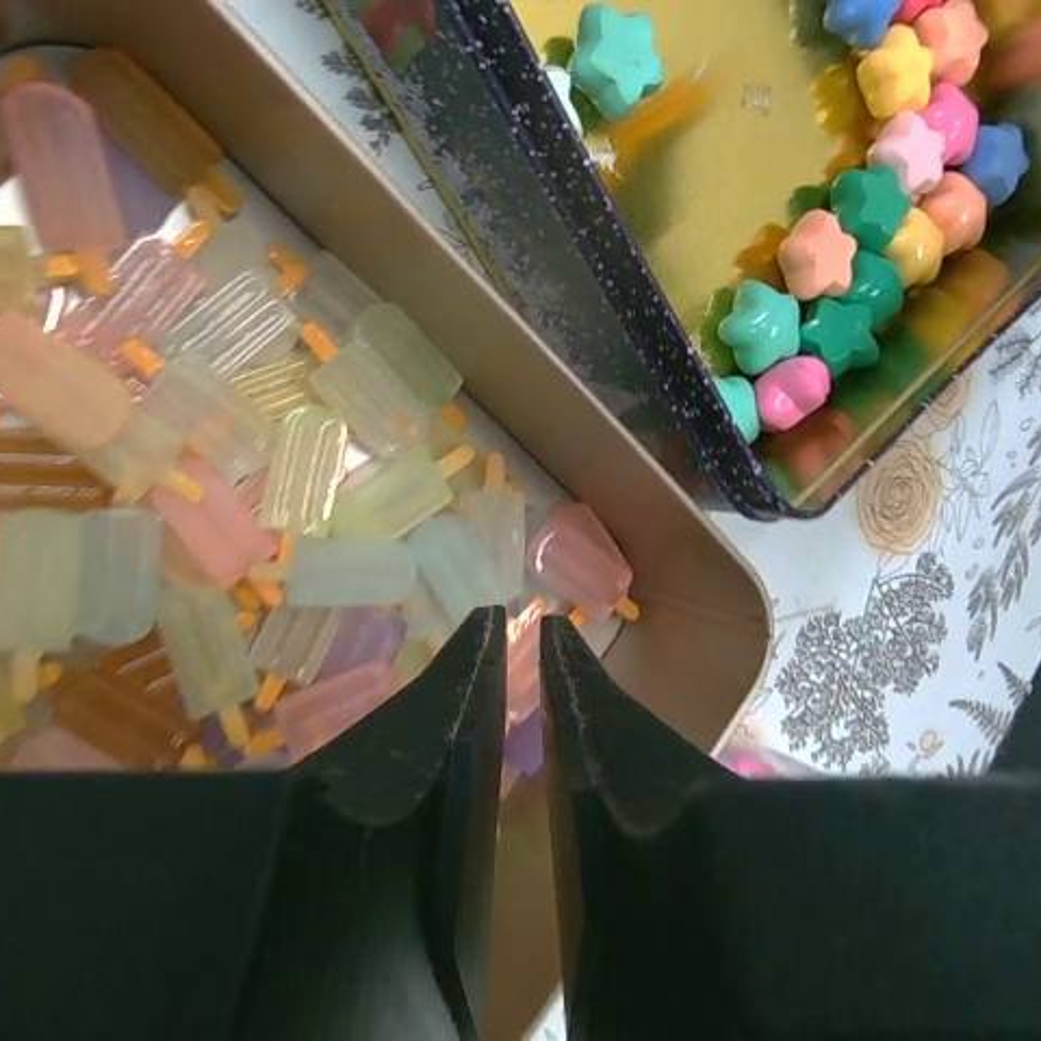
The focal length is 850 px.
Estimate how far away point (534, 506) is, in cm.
20.8
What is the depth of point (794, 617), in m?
0.261
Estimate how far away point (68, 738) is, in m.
0.164
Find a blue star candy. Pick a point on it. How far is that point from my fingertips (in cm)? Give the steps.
Where the fingertips would meet: pixel (521, 631), depth ≈ 14.9 cm
Blue star candy: pixel (617, 63), depth ≈ 19.0 cm
Forward = object depth - fingertip depth = 19.0 - 14.9 = 4.1 cm
Right of the fingertips ≈ 2.1 cm
Down from the fingertips ≈ -12.2 cm
Total distance = √(forward² + right² + down²) = √(4.1² + 2.1² + (-12.2)²) = 13.0 cm
